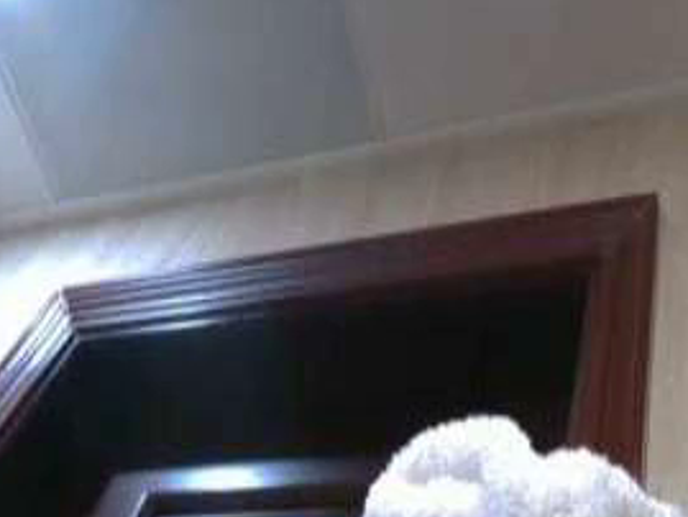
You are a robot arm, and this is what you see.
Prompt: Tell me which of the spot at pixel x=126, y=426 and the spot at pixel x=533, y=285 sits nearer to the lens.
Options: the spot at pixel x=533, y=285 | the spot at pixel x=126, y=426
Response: the spot at pixel x=533, y=285

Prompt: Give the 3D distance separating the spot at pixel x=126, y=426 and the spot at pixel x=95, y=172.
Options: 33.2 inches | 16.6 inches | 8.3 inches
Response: 16.6 inches

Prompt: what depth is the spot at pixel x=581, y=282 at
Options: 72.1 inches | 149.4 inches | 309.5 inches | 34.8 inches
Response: 34.8 inches

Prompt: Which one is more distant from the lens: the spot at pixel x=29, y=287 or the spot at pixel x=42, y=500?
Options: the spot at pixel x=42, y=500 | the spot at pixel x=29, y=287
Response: the spot at pixel x=29, y=287

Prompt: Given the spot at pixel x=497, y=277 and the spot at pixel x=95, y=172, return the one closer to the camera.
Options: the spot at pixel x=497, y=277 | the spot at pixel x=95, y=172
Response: the spot at pixel x=497, y=277

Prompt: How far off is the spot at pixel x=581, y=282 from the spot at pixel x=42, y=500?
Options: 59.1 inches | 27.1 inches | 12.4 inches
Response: 27.1 inches

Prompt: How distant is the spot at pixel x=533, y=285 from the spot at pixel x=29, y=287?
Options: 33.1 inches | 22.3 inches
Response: 33.1 inches

